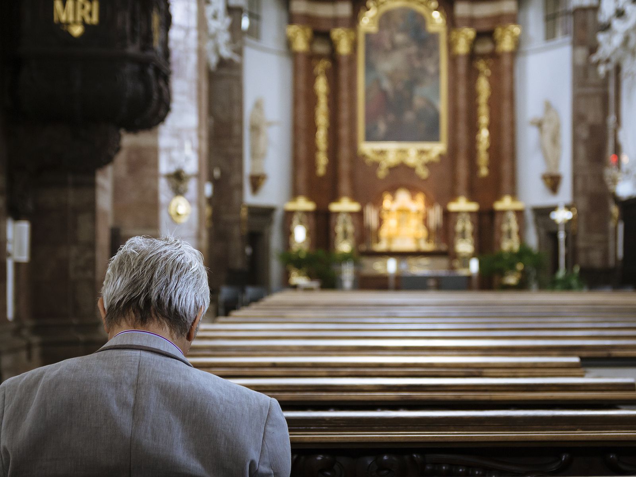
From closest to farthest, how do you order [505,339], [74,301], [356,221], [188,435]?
1. [188,435]
2. [505,339]
3. [74,301]
4. [356,221]

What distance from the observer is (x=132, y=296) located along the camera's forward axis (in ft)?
5.00

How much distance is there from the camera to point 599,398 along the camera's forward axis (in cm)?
284

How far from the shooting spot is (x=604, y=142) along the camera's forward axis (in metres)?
19.3

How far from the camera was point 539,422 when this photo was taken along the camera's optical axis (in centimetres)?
243

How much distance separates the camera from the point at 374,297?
9.31m

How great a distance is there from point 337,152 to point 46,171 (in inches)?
577

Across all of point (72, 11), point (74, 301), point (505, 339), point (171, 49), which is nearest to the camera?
point (505, 339)

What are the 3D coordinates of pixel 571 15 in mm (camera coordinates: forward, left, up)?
(19938, -7293, 6412)

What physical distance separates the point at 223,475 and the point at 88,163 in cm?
591

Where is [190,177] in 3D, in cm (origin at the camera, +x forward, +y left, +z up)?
(1059, 194, 94)

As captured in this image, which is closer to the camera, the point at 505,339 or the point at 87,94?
the point at 505,339

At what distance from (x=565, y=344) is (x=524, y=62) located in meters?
19.2

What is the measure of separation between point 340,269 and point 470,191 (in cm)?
527

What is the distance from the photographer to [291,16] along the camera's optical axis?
20922mm

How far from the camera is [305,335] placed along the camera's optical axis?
15.1ft

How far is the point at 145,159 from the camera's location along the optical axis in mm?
10656

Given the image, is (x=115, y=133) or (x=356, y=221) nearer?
(x=115, y=133)

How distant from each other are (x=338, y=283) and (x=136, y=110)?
1270 cm

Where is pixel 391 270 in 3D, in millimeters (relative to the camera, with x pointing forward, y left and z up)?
(18172, -1924, -839)

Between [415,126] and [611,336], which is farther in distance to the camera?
[415,126]

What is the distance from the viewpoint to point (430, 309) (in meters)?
6.96

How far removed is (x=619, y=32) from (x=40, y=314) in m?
14.2
